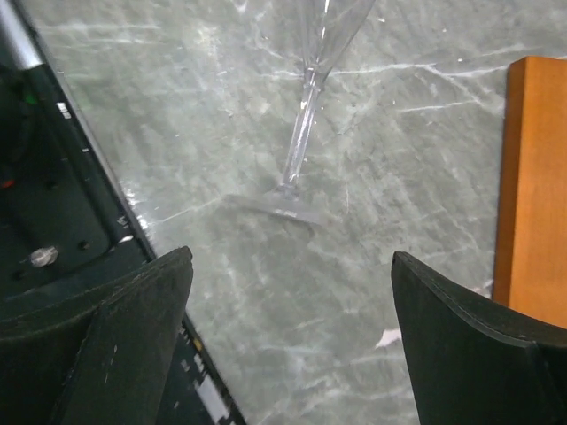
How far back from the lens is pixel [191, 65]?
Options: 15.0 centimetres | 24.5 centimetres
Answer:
24.5 centimetres
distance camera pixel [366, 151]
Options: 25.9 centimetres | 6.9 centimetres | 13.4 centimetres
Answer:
25.9 centimetres
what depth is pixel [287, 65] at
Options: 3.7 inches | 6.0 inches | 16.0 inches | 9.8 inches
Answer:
9.8 inches
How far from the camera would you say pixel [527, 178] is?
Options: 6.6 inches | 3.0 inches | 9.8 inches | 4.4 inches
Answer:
9.8 inches
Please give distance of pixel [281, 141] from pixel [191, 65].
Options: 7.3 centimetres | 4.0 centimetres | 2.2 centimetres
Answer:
7.3 centimetres
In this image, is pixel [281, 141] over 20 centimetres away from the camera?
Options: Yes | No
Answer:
Yes
